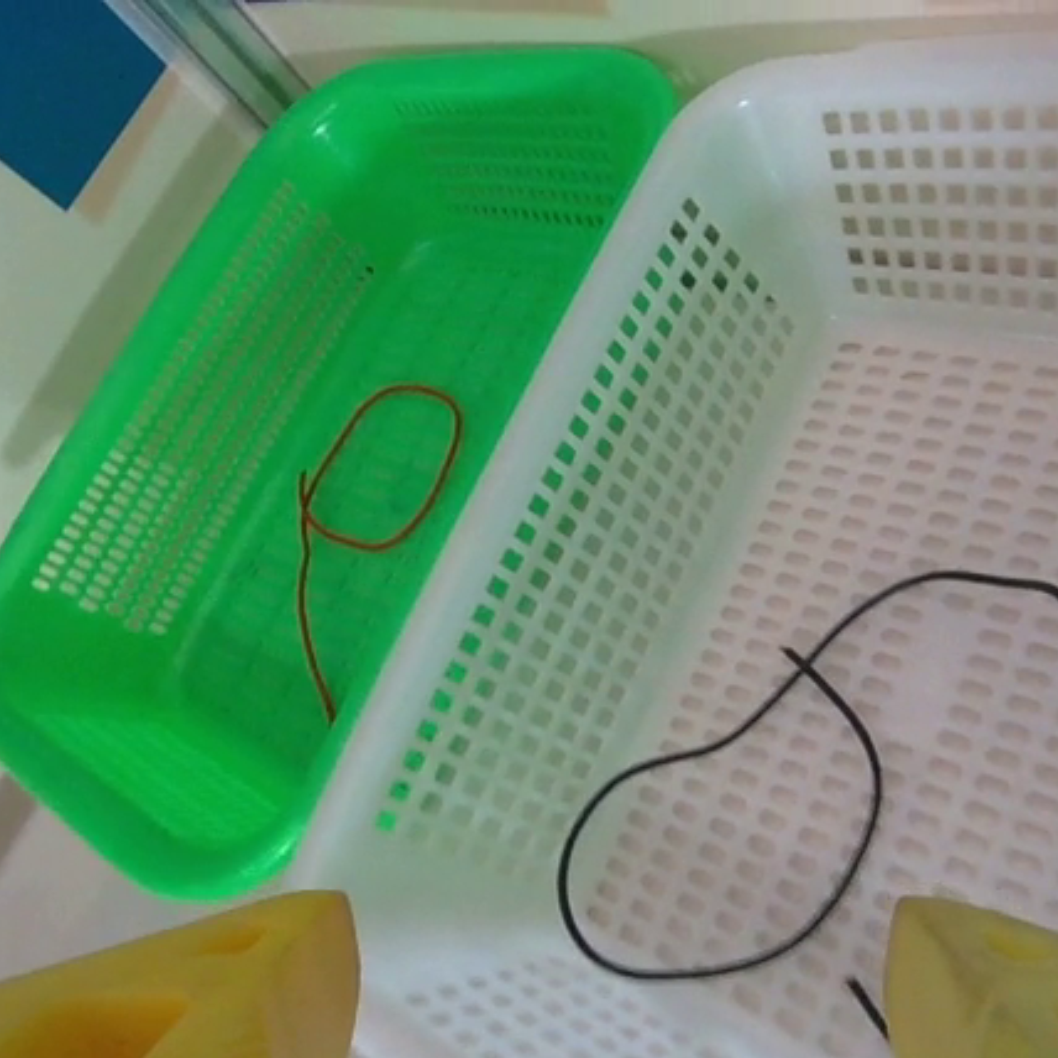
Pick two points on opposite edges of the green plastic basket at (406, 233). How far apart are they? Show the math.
Physical size ≈ 37.0 cm
Opposite edges: (79, 829), (479, 56)
Size in the image = √((479 − 79)² + (829 − 56)²) = 870 px
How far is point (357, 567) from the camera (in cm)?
48.2
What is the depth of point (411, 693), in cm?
30.8
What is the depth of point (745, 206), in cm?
35.8
